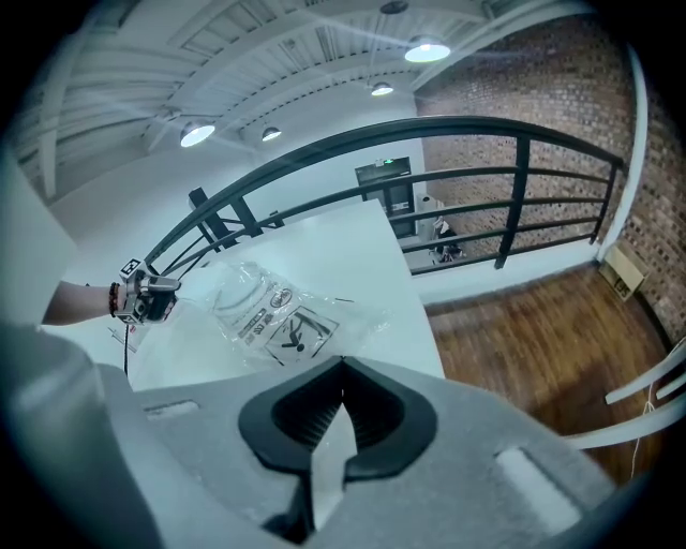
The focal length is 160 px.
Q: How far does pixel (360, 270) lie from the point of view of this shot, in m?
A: 0.25 m.
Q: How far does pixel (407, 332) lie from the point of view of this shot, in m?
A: 0.15 m.
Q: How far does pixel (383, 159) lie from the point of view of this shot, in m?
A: 4.95 m.
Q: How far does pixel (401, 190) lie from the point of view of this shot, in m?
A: 5.86 m.
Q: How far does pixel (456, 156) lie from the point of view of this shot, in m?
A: 2.95 m.
